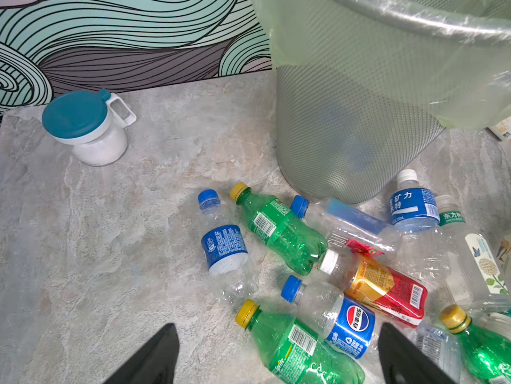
The pale green bag @ [365, 109] would end up on which side, left or right, if the picture were turned through 360°? Format: JSON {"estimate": "right"}
If this photo were printed mirror-reversed across a two-page spread, which page would the pale green bag @ [365, 109] be on, left or right? Format: JSON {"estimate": "left"}
